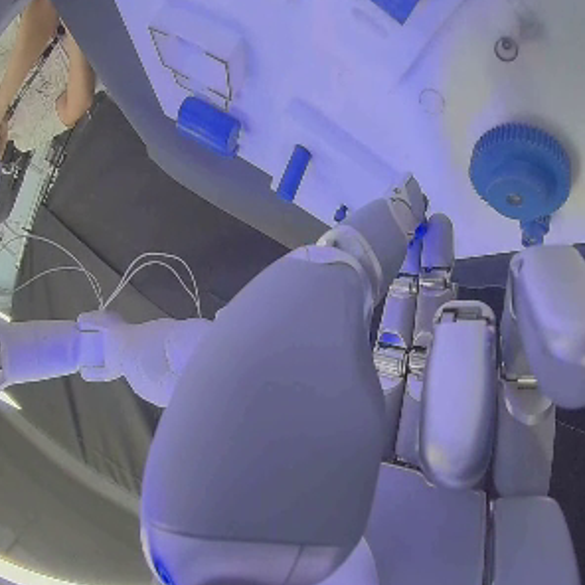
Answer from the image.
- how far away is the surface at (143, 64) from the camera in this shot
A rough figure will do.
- Approximately 238 mm.
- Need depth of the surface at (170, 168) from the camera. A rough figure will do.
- 655 mm.
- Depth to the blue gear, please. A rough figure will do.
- 99 mm.
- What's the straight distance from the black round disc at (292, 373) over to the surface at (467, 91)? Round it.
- I can't see the black round disc here.
